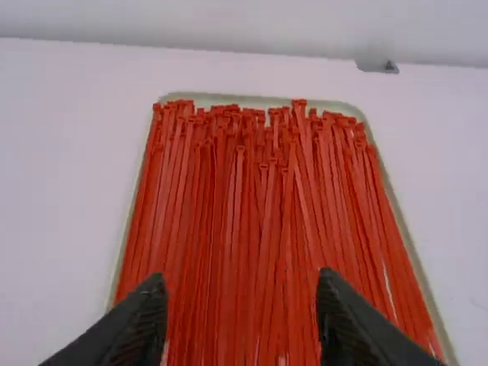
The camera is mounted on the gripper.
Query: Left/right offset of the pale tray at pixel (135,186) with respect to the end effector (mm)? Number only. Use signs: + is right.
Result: -103
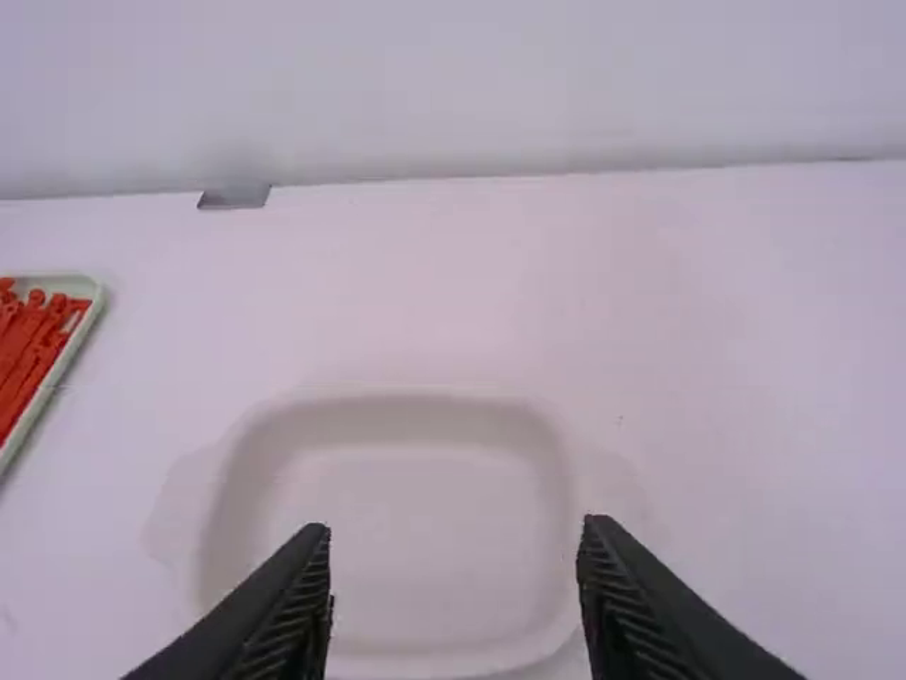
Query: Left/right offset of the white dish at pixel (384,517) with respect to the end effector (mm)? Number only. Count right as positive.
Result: -41
